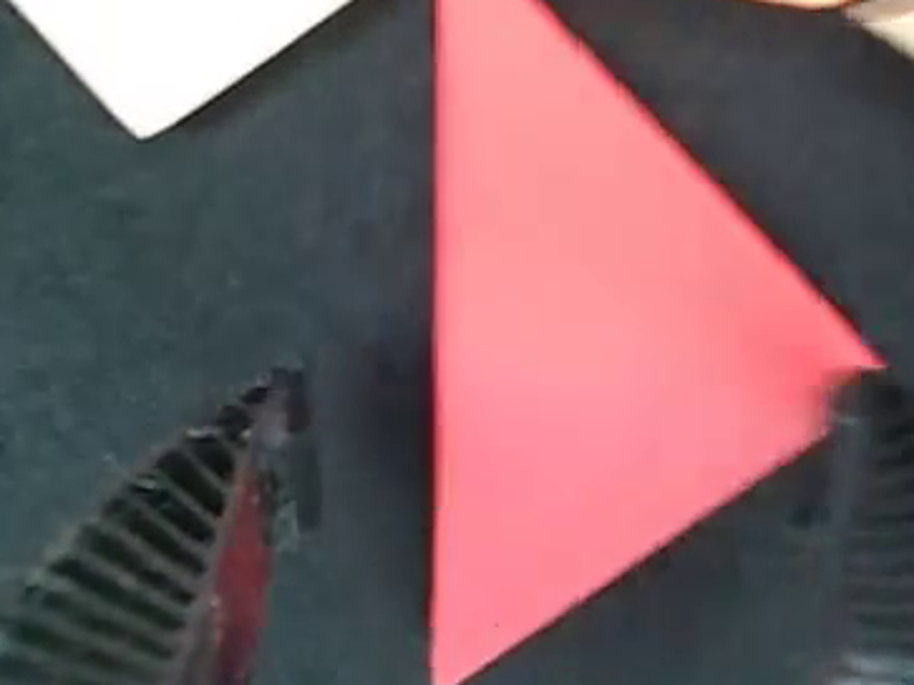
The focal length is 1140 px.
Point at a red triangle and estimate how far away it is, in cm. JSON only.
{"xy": [638, 358], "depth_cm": 12.8}
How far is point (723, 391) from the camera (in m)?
0.130
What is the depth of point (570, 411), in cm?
13.1
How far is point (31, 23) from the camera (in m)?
0.113
